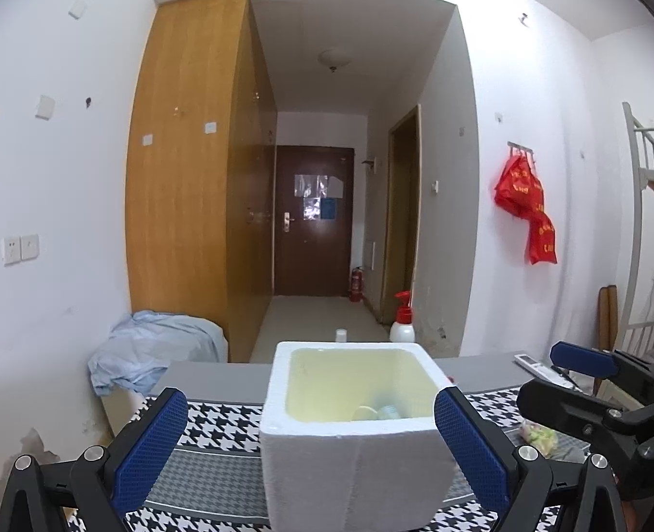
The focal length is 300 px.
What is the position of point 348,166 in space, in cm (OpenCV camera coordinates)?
(30.2, -134.6, 387.6)

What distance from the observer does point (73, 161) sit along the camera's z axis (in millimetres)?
842

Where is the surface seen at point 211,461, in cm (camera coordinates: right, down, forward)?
(-15.4, 25.8, 31.3)

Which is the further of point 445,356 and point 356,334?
point 356,334

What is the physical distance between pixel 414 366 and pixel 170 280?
1.424 m

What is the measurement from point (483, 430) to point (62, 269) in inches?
52.11

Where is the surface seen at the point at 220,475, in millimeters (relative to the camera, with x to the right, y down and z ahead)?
(-134, 263, 293)

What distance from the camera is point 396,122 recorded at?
2.643m

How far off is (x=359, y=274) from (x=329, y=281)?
1.418ft

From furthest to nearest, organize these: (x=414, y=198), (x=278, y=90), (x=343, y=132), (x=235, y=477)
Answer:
1. (x=343, y=132)
2. (x=278, y=90)
3. (x=414, y=198)
4. (x=235, y=477)

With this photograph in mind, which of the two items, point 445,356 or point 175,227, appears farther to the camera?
point 445,356

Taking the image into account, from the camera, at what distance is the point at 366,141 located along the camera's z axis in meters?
3.841

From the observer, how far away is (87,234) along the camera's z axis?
39.19 inches

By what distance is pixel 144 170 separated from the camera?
4.258ft

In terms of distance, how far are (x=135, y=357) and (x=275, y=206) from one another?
3.084 meters

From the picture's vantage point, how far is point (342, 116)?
148.46 inches

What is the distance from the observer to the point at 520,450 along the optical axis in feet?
0.198

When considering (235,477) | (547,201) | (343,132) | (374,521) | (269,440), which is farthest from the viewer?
(343,132)

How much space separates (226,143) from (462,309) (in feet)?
4.941

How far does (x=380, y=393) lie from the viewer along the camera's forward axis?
0.350m

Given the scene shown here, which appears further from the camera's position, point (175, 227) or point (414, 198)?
point (414, 198)

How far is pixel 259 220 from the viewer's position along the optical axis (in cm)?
261.6

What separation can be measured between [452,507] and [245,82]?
6.631 ft
